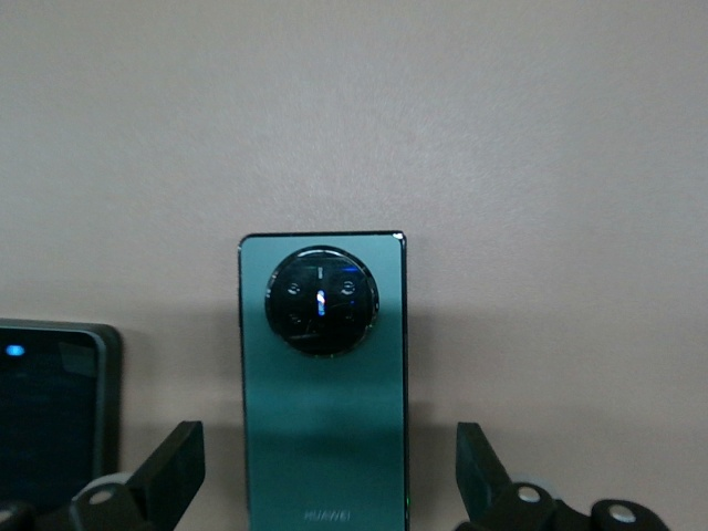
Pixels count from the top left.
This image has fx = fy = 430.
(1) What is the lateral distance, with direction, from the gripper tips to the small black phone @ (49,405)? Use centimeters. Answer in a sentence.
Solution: The left/right displacement of the small black phone @ (49,405) relative to the tool tip is 12.0 cm to the left.
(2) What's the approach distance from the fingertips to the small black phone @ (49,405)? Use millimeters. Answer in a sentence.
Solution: To be level with the small black phone @ (49,405), the gripper must still advance 16 mm.
